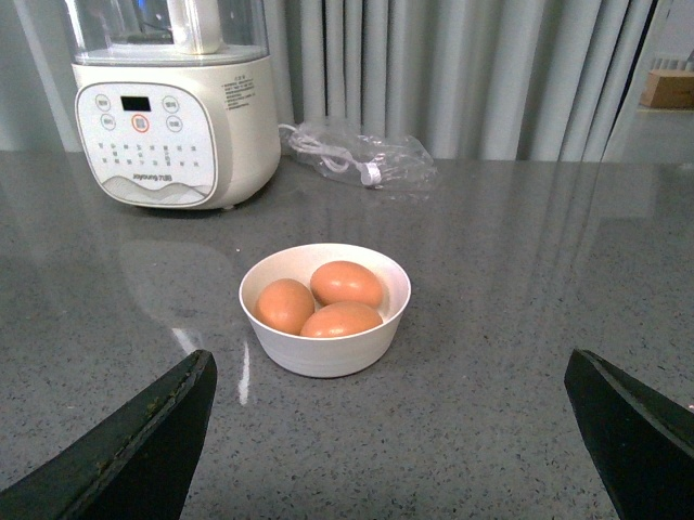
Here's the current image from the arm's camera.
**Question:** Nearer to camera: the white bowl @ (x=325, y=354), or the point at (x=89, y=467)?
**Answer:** The point at (x=89, y=467)

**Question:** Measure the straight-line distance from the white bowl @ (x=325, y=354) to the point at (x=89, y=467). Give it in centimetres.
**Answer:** 20.3 centimeters

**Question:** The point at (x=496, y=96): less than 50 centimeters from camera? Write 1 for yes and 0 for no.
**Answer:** 0

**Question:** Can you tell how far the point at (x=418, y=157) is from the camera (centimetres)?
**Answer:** 60.1 centimeters

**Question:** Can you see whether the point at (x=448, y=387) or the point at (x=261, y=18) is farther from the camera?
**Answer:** The point at (x=261, y=18)

